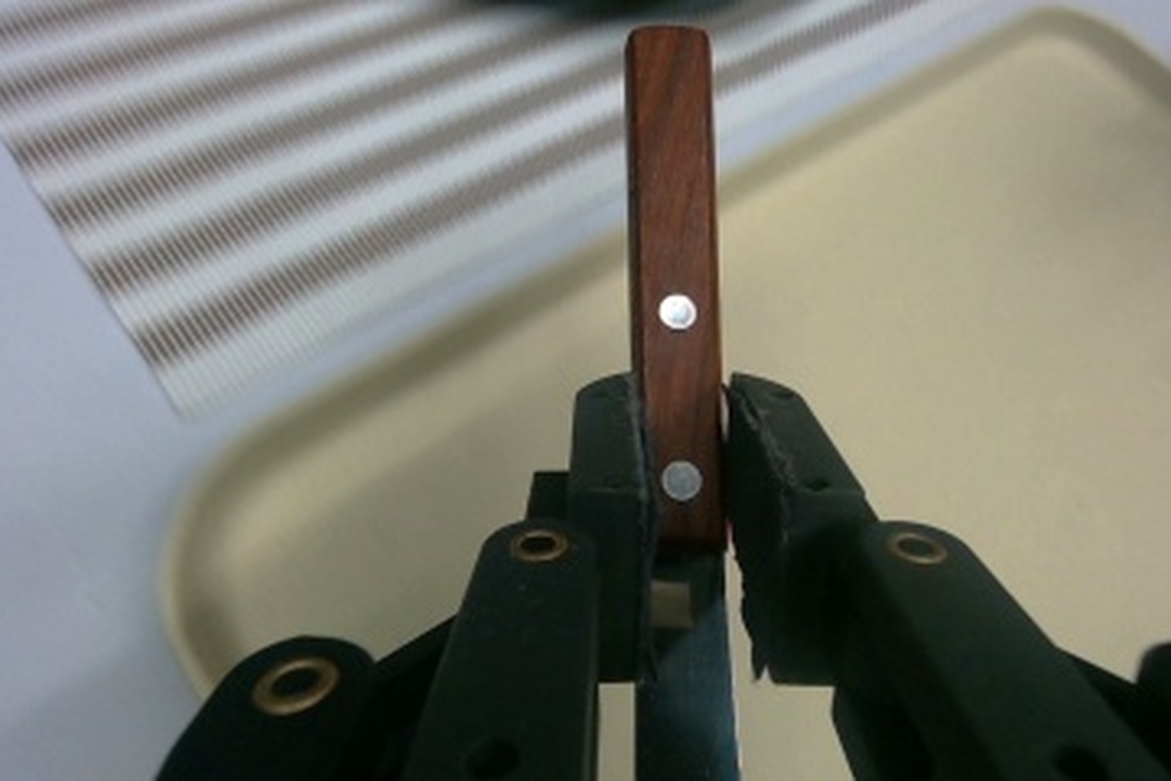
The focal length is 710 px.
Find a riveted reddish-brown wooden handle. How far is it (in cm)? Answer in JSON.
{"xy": [674, 349], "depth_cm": 9.6}
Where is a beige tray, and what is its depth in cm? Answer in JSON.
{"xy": [1016, 252], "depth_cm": 23.1}
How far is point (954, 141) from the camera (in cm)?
24.9
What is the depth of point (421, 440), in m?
0.16
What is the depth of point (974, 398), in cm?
20.0
